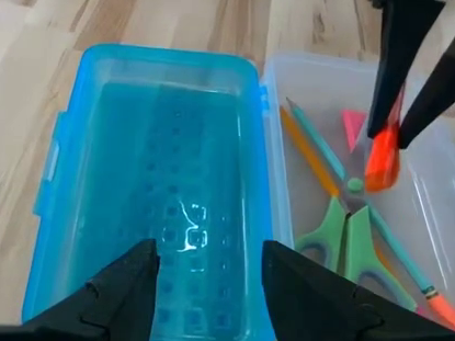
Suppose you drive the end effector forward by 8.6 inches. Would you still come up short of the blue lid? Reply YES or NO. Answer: NO
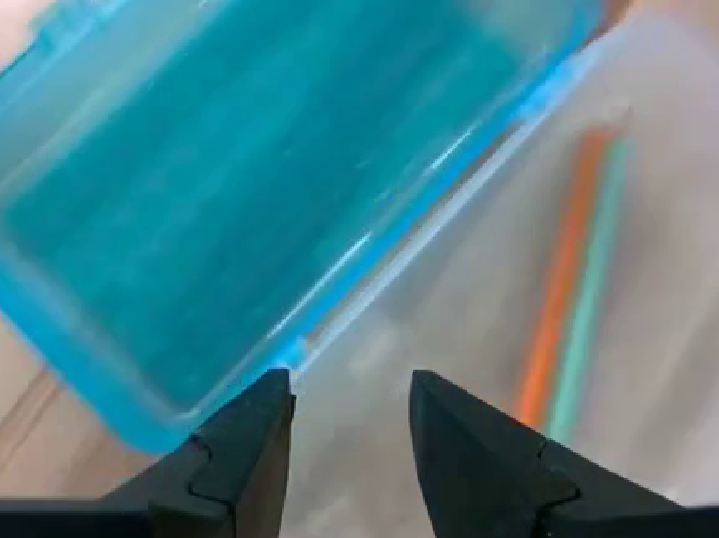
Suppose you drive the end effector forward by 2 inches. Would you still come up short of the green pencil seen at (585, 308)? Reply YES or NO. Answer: YES
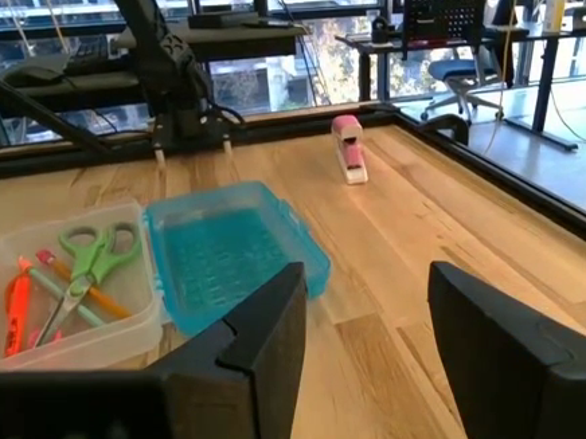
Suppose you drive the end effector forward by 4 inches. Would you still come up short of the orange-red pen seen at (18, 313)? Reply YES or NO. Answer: YES
